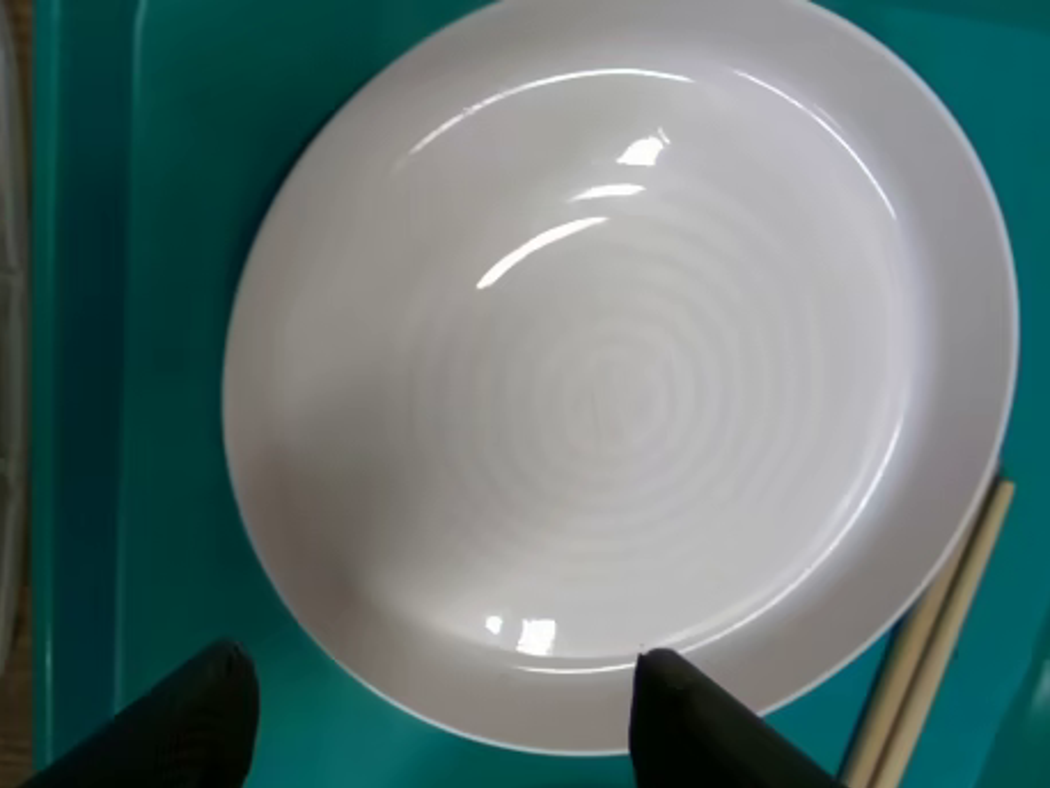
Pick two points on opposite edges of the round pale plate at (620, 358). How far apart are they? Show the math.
True size ≈ 18.4 cm
Opposite edges: (225, 376), (1012, 376)
Size in pixels = 1012 − 225 = 787 px
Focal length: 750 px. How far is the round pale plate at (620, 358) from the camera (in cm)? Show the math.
Depth = focal length × true size / size in pixels = 750 × 18.4 / 787 = 17.5 cm
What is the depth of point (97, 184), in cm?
16.2
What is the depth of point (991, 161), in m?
0.183
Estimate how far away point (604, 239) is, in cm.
17.5
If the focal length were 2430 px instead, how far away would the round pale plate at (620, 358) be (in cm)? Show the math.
Depth = focal length × true size / size in pixels = 2430 × 18.4 / 787 = 56.8 cm
